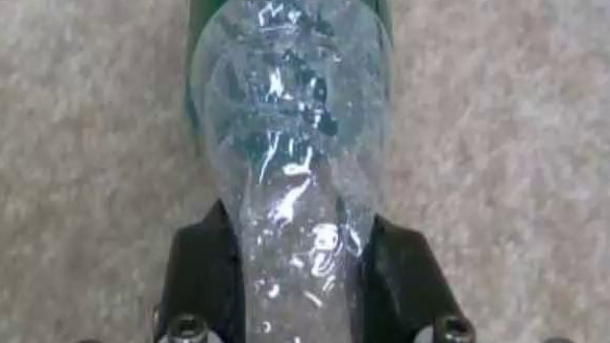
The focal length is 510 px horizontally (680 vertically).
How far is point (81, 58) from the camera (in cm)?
16.3
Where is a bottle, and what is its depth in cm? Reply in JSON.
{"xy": [287, 92], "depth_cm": 10.8}
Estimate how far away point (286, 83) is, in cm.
10.8
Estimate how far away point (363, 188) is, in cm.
10.9
